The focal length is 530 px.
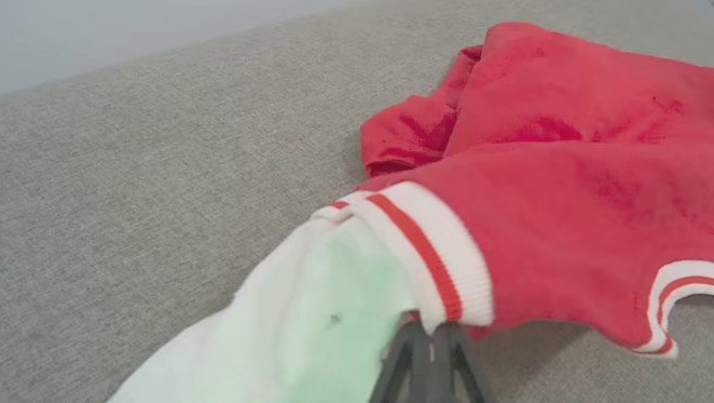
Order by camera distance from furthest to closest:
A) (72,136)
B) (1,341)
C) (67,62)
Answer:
1. (67,62)
2. (72,136)
3. (1,341)

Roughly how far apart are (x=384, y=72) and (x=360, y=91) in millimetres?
27

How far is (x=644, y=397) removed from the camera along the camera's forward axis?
0.20 m

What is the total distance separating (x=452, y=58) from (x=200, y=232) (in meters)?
0.21

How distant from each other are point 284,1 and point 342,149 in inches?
11.82

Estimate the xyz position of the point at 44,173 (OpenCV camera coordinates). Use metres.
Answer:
(-0.134, -0.012, 0.250)

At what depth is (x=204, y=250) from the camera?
22.8 cm

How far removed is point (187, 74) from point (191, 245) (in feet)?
0.40

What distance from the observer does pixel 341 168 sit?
26.9cm

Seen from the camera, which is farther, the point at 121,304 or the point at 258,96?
the point at 258,96

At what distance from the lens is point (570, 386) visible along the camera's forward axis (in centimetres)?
20.1

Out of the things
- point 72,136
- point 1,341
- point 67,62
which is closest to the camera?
point 1,341

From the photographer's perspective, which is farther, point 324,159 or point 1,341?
point 324,159

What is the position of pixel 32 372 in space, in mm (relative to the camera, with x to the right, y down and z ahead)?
(-108, 57, 189)

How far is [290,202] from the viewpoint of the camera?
0.25m

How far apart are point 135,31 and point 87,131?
206 millimetres

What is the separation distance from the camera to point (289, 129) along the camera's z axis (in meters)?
0.29

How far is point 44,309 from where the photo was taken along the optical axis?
205mm

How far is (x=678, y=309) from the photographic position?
235 mm

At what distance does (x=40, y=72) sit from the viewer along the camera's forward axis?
1.369ft

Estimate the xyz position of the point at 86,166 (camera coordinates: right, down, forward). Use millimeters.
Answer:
(-118, -15, 255)

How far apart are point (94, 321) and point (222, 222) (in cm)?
6.2

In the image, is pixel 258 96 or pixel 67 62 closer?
pixel 258 96
